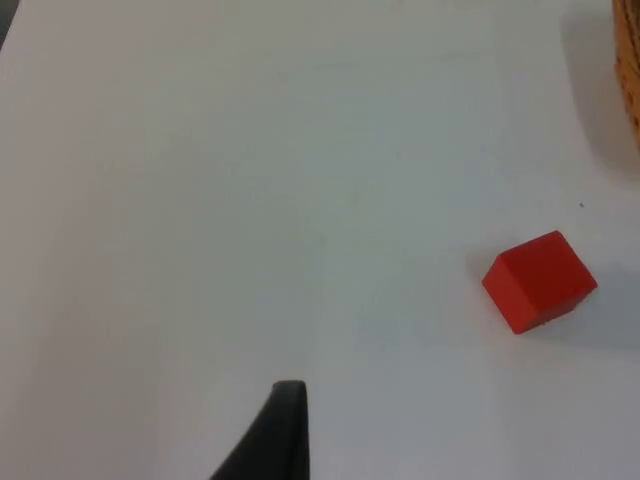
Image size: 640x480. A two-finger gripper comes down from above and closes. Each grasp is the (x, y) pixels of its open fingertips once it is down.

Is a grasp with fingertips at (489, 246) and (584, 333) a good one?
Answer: Yes

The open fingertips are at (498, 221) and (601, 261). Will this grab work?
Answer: No

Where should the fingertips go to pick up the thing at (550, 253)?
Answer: [[480, 266], [587, 310]]

